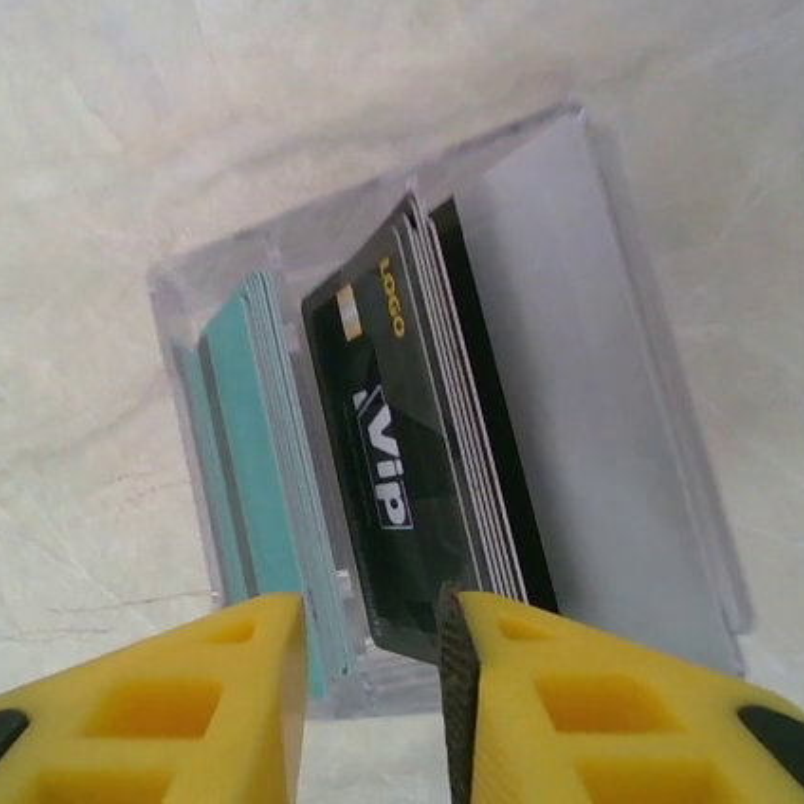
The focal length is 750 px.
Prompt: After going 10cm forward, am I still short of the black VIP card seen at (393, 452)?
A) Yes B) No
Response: B

